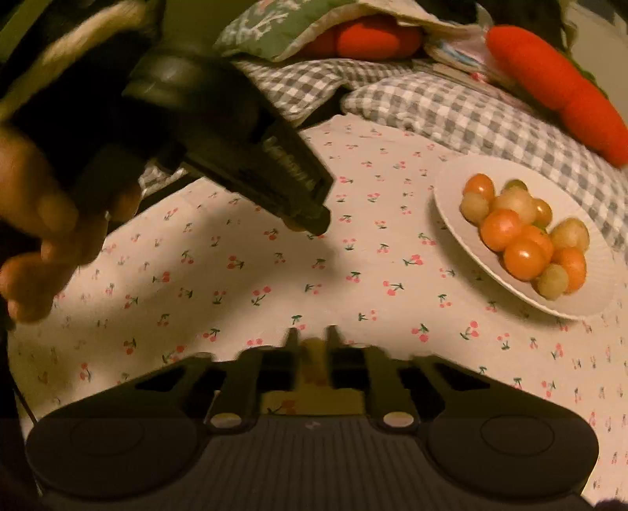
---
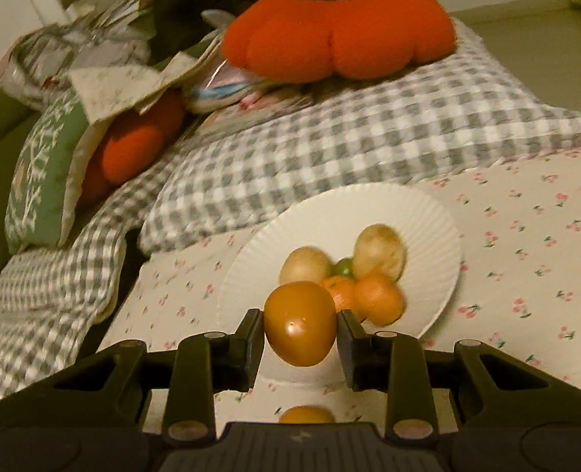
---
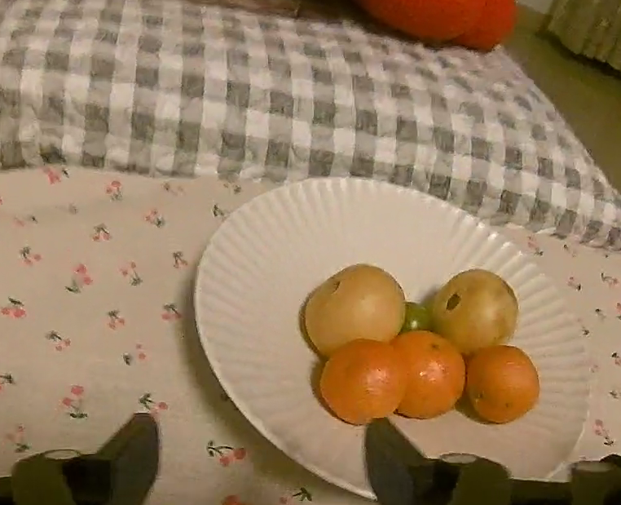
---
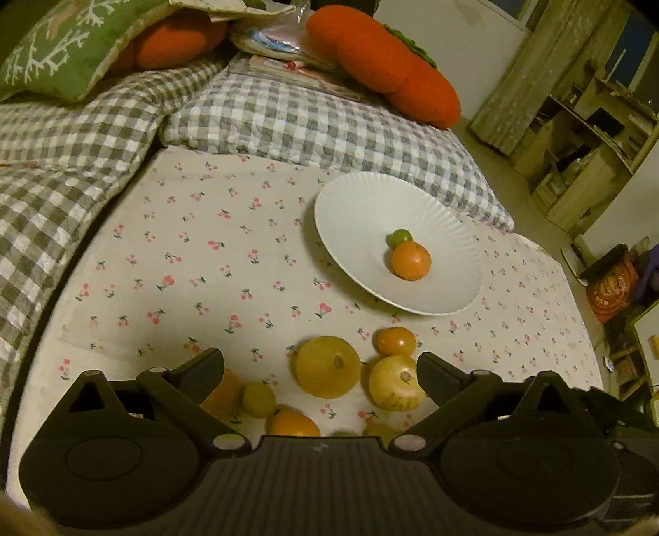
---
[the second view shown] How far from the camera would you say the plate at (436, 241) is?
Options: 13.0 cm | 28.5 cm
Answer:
28.5 cm
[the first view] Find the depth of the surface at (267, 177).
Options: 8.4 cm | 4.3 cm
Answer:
8.4 cm
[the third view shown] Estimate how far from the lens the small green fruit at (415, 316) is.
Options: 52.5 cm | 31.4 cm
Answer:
31.4 cm
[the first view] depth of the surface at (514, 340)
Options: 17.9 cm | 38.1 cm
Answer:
17.9 cm
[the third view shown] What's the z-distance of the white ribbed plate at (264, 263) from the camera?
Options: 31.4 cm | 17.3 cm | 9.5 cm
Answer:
31.4 cm
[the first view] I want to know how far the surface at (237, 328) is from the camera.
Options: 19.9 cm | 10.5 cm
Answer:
19.9 cm
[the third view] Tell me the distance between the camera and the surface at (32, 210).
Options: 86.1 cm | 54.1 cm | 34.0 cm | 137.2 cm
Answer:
34.0 cm
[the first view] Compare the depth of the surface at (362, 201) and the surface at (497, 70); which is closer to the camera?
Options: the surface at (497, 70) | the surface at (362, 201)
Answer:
the surface at (362, 201)
